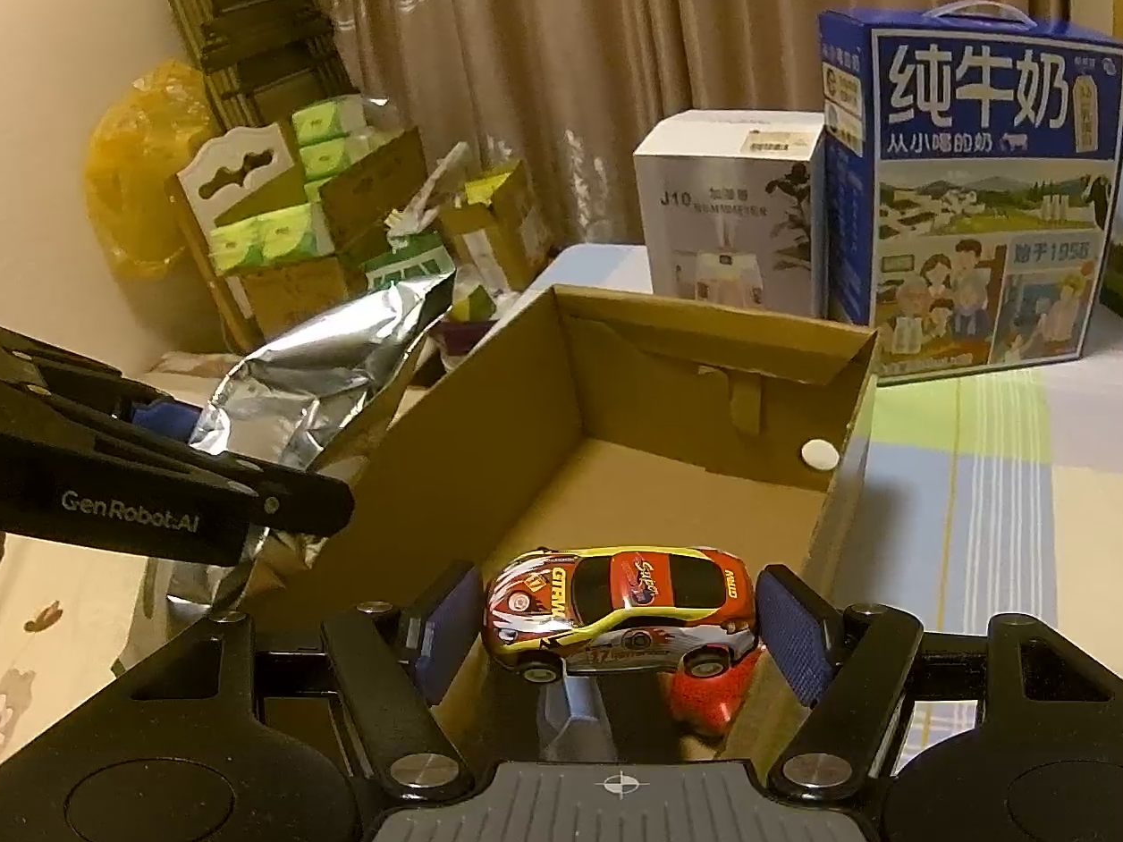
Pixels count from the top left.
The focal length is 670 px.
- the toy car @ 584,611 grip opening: 2.5 centimeters
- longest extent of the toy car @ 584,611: 5.4 centimeters
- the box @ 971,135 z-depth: 37.0 centimeters
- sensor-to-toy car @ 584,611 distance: 12.7 centimeters
